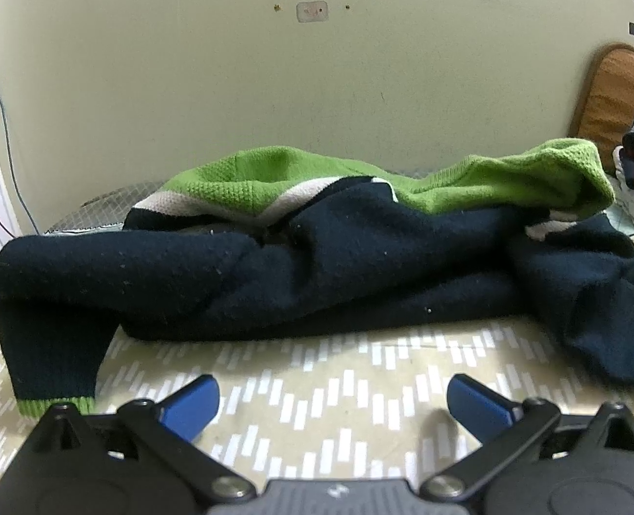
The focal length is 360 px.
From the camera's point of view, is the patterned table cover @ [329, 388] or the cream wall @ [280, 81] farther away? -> The cream wall
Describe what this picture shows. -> A gripper with blue pads on its two fingers faces a dark navy, green and white knitted garment lying on a beige surface with white dashes, with a pale wall behind.
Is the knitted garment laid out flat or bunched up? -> Bunched up
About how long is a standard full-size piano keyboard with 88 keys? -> A full 88-key piano keyboard is about 1.2 metres long.
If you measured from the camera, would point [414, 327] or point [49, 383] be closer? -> Point [49, 383]
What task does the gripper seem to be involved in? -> Probably picking up or folding clothing
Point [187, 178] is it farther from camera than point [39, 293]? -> Yep
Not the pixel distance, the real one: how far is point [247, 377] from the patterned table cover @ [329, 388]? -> 0.044 m
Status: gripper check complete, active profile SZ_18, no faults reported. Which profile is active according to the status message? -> SZ_18
